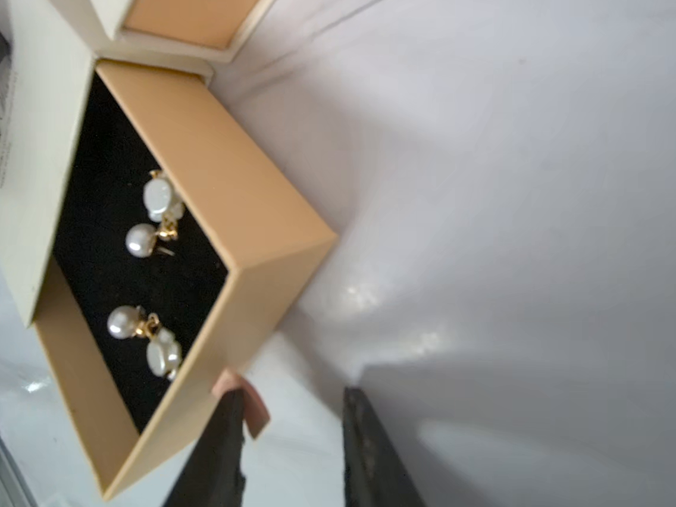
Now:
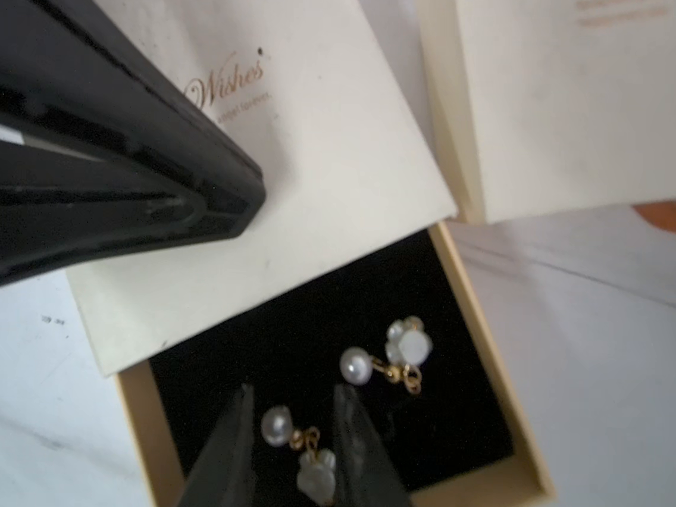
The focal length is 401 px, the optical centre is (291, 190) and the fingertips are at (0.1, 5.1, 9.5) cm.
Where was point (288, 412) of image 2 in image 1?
[133, 310]
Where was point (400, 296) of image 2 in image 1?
[125, 157]
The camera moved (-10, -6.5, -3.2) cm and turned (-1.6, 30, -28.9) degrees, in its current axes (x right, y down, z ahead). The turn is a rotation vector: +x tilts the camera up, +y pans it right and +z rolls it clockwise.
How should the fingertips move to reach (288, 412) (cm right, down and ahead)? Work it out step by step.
Same point in image 1: (133, 310)
Lens distortion: small
Without the rotation = (133, 310) rotated by (1.6, -30, 28.9) degrees = (-271, 148)
Parallax in x = -271 - 288 = -559 px
Pixels from centre = -271 - 291 = -562 px
Depth = (focal length * move right - pixels from centre * move ahead) / parallax = (401 * (-10) - (-562) * (-3.2)) / (-559) = (-4010 - 1798.4) / (-559) = -5808.4 / (-559) = 10.4 cm
Right of the camera: about -0.1 cm
Down from the camera: about 5.4 cm
Offset = (right, down, depth) - fingertips = (-0.1, 5.4, 10.4) - (0.1, 5.1, 9.5) = (-0.2, 0.3, 0.9) cm
Would the fingertips close on that exact spot? maybe
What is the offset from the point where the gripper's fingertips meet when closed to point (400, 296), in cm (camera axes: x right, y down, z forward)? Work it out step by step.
Same point in image 1: (125, 157)
Lens distortion: small
Without the rotation = (125, 157) rotated by (1.6, -30, 28.9) degrees = (-150, -54)
Parallax in x = -150 - 400 = -550 px
Pixels from centre = -150 - 291 = -441 px
Depth = (focal length * move right - pixels from centre * move ahead) / parallax = (401 * (-10) - (-441) * (-3.2)) / (-550) = (-4010 - 1411.2) / (-550) = -5421.2 / (-550) = 9.9 cm
Right of the camera: about 2.7 cm
Down from the camera: about 2.4 cm
Offset = (right, down, depth) - fingertips = (2.7, 2.4, 9.9) - (0.1, 5.1, 9.5) = (2.6, -2.7, 0.4) cm
Would the fingertips close on that exact spot? no
